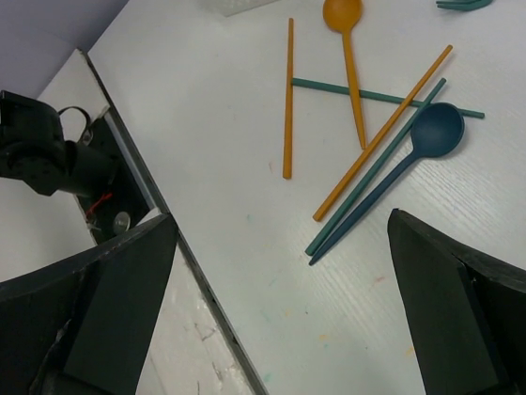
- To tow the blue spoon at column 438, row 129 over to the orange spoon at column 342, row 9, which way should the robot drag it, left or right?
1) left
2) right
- 1
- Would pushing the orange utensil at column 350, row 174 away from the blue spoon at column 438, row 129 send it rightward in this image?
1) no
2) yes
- 1
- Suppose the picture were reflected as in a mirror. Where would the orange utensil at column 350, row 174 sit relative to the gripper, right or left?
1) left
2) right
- 1
